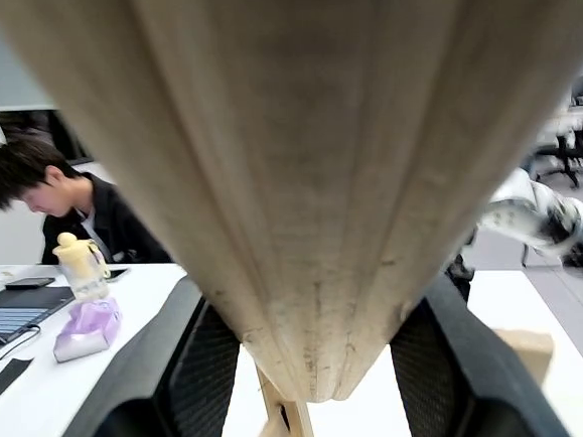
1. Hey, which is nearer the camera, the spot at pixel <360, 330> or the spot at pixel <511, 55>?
the spot at pixel <511, 55>
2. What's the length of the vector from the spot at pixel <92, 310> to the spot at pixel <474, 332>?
75.0 centimeters
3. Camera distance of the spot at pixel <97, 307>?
64.7 centimeters
